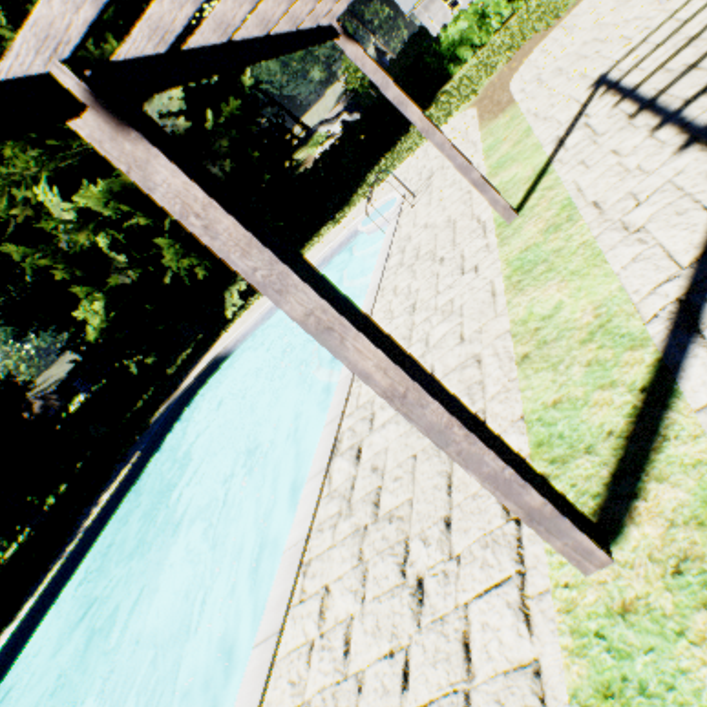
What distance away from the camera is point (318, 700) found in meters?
3.89

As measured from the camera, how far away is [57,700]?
13.1 meters

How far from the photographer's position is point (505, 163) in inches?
344

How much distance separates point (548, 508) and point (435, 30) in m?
47.0

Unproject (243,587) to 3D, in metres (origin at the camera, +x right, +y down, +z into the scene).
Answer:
(-2.00, 4.30, 12.16)

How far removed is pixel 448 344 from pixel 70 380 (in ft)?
221

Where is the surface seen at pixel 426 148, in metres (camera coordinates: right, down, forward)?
(2.16, -6.04, 16.30)

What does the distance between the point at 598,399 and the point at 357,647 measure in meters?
2.12

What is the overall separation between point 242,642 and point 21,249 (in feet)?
53.7

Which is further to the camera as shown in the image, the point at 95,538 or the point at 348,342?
the point at 95,538

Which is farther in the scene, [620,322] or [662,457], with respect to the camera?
[620,322]

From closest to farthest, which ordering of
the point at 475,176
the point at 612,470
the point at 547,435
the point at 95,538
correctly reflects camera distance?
the point at 612,470 → the point at 547,435 → the point at 475,176 → the point at 95,538

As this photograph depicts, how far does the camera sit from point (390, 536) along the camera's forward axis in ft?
14.5

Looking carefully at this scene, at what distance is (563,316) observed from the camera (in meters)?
4.45

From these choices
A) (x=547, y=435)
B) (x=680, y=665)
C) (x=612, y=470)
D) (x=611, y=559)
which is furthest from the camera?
(x=547, y=435)

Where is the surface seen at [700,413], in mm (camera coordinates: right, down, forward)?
(1738, 289, 2849)

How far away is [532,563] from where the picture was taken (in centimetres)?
316

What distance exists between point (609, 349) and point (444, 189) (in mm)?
7697

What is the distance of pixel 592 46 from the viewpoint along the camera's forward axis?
947 centimetres

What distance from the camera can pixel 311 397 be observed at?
16.1m

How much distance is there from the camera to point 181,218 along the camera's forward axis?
2.18 meters

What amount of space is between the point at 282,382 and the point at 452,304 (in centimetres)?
1317
